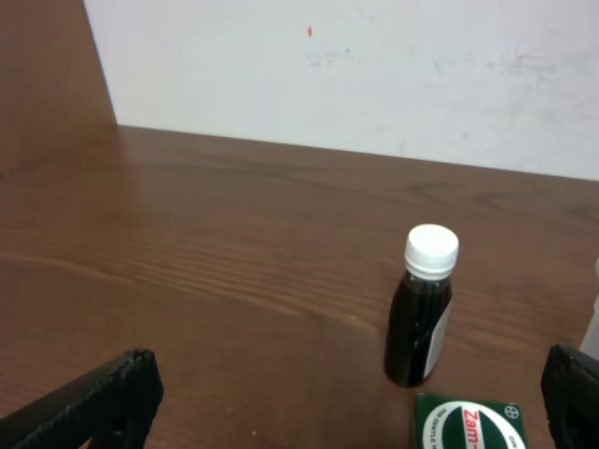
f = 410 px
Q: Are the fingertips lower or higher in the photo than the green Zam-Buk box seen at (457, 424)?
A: The fingertips are higher in the photo.
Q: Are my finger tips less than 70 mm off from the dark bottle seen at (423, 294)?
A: no
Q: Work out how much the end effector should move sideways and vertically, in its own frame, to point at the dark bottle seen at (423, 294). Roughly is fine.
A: The in-plane displacement from the gripper axis to the dark bottle seen at (423, 294) amounts to 48 mm right and 69 mm down.
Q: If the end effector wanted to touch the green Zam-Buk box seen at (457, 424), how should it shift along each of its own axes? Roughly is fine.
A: Move the gripper 65 mm right, 127 mm down and 83 mm forward.
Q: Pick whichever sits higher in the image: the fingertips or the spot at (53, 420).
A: In the image, the fingertips appear higher than the spot at (53, 420).
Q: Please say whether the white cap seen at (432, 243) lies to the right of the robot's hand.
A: yes
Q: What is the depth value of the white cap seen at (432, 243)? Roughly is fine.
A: Somewhere near 229 mm.
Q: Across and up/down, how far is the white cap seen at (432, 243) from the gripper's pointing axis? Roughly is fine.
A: The sideways and vertical offset from the gripper's axis to the white cap seen at (432, 243) is 51 mm right and 38 mm down.
